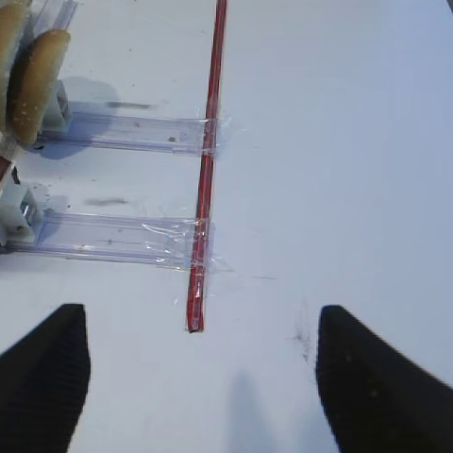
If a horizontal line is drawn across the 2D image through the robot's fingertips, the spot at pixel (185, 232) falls above it.
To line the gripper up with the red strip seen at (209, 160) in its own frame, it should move 0.7 centimetres to the right and 2.7 centimetres down.
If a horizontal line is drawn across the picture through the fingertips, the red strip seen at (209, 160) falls above it.
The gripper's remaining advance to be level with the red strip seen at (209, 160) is 27.4 centimetres.
